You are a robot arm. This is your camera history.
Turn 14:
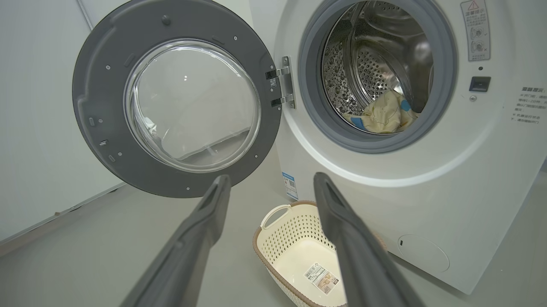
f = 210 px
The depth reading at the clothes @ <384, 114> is 57.7 cm.
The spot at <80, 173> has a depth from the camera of 107.7 cm.
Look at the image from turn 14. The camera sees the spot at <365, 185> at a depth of 51.1 cm.
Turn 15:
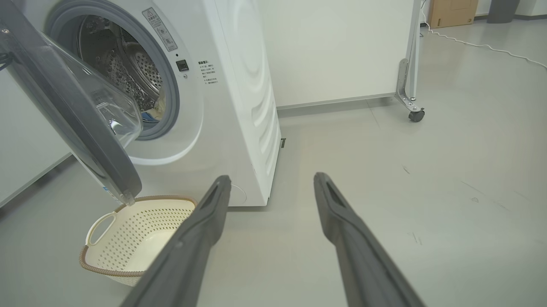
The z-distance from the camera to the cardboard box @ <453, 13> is 220.1 cm.
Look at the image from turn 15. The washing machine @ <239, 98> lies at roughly 48.8 cm from the camera.
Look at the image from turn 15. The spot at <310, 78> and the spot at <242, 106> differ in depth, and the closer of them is the spot at <242, 106>.
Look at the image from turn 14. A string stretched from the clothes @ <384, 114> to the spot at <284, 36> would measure 33.9 cm.
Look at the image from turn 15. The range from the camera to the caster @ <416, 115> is 92.0 cm.
